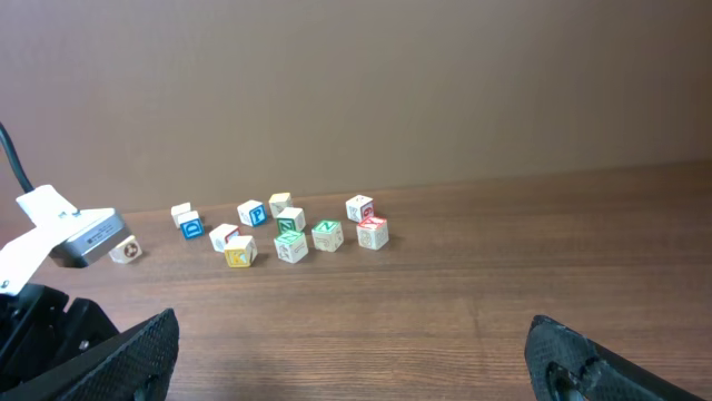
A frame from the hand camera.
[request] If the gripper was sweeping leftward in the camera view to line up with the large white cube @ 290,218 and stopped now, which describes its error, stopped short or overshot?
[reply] stopped short
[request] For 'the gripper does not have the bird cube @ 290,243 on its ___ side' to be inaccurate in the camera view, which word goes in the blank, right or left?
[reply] left
